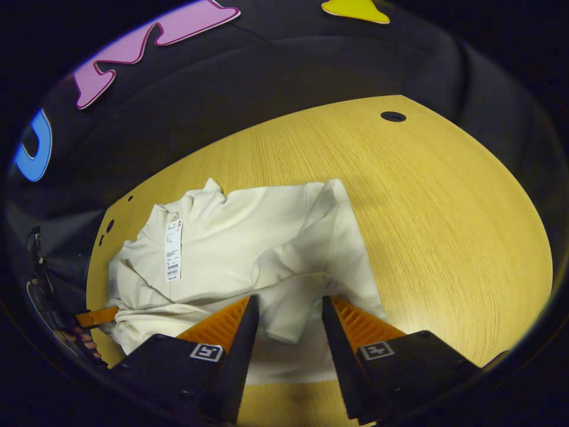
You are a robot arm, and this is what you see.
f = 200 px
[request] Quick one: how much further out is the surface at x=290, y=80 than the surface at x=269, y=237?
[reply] 5 in.
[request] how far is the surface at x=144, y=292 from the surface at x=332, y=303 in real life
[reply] 12 in.
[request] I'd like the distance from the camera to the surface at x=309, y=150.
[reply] 13 in.
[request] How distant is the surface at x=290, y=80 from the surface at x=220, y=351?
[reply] 20 in.
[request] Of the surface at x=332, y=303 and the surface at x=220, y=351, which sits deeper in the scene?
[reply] The surface at x=332, y=303.
